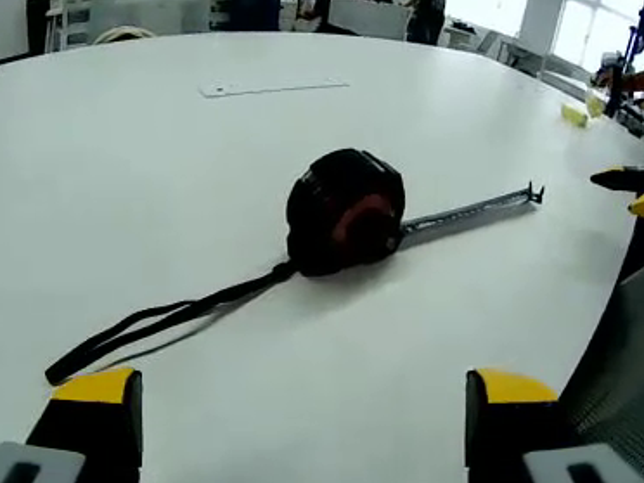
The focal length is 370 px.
Need the closer of the point at x=182, y=173 and the point at x=378, y=44 to the camera. Reply in plain English.
When the point at x=182, y=173 and the point at x=378, y=44 are compared by distance to the camera, the closer is the point at x=182, y=173.

Need the closer of the point at x=461, y=122 and the point at x=523, y=33 to the camera. Reply in plain English.
When the point at x=461, y=122 and the point at x=523, y=33 are compared by distance to the camera, the closer is the point at x=461, y=122.

Now find how far the point at x=523, y=33 is from the point at x=378, y=44. Measure in centimeters. A rough figure will do. Reply in plain English.
From the point at x=378, y=44 to the point at x=523, y=33 it is 515 cm.

I'd like the distance from the camera to the point at x=298, y=279. Measure in centimeters. A rough figure will do. Reply in plain English.
The point at x=298, y=279 lies at roughly 26 cm from the camera.

Give me the depth of the point at x=310, y=281. Measure in centimeters. A rough figure will do. Reply in plain English.
In this image, the depth of the point at x=310, y=281 is roughly 26 cm.

Please tell me the depth of the point at x=274, y=229 as seen from the camera. Measure in centimeters. A rough figure will do. Reply in plain English.
The estimated depth of the point at x=274, y=229 from the camera is 30 cm.

